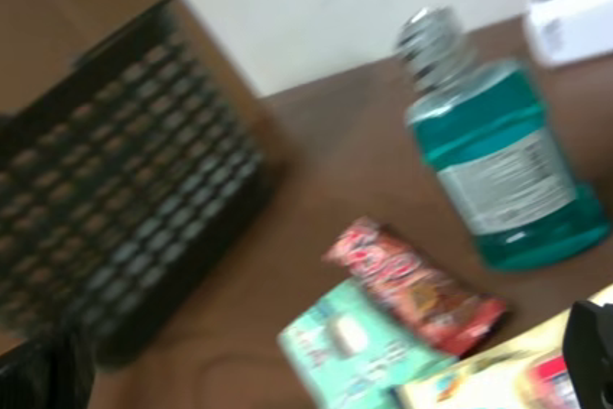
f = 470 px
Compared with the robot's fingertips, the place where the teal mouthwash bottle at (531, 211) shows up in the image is higher.
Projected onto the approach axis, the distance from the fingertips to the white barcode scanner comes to 37.1 cm.
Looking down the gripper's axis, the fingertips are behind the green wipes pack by 14.6 cm.
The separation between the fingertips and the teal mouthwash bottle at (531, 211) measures 21.9 cm.
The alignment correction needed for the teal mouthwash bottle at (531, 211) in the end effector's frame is 12.4 cm to the right and 5.9 cm down.
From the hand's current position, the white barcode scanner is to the right.
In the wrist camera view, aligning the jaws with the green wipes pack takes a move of 2.3 cm to the right and 14.7 cm down.
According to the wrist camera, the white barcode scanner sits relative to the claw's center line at 3.4 cm up.
